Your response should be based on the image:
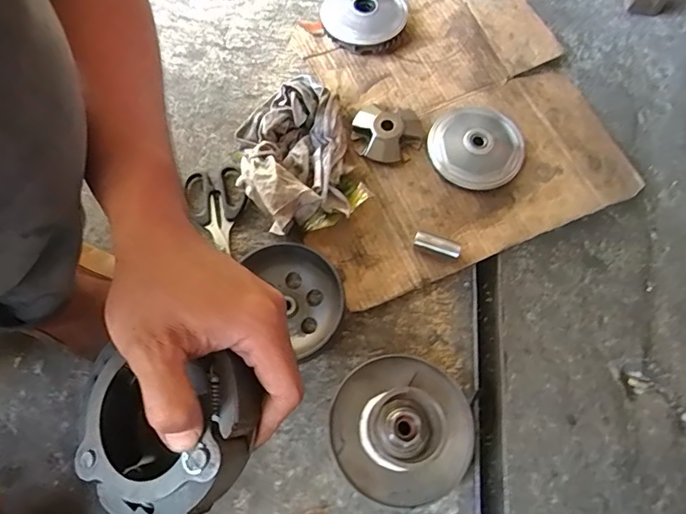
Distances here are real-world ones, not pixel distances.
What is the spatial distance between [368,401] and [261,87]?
1.405 feet

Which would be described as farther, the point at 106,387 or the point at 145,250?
the point at 106,387

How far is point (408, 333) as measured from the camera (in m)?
0.50

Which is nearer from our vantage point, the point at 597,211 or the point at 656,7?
the point at 597,211

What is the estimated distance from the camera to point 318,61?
2.053 ft

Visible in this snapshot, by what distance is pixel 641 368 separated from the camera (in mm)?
537

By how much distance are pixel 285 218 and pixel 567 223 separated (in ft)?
1.08

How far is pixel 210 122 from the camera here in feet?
1.98

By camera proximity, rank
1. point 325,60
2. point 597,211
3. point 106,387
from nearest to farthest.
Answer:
point 106,387
point 597,211
point 325,60

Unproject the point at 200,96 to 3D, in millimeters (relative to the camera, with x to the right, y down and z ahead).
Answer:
(-193, -216, 618)

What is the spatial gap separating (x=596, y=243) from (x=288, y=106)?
0.41 metres

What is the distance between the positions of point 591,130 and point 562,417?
0.37m

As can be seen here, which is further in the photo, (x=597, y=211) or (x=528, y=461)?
(x=597, y=211)

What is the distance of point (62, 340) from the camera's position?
42.1 cm

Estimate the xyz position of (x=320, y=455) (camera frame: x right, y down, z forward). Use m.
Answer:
(-0.022, 0.197, 0.454)

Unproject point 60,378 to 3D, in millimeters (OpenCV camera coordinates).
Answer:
(-297, 128, 483)

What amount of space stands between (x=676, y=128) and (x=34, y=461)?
2.939 ft

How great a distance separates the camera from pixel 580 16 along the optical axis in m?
0.70

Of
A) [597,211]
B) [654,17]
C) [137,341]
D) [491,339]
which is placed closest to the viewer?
[137,341]

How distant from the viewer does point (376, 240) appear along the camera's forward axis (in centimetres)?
53.1

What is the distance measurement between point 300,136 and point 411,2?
11.51 inches

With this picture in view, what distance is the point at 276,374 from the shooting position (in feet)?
0.81

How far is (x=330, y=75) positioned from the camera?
0.61 metres
